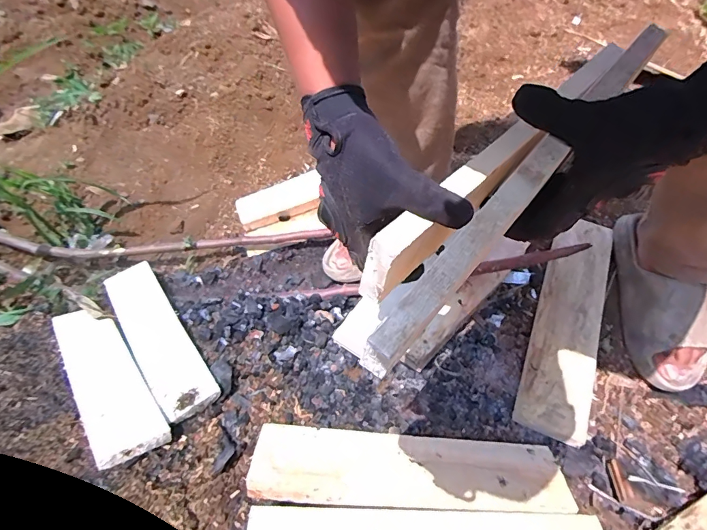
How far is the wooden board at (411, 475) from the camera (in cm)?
51.5
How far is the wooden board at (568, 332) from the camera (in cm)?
64.3
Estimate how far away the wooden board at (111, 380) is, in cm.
67.4
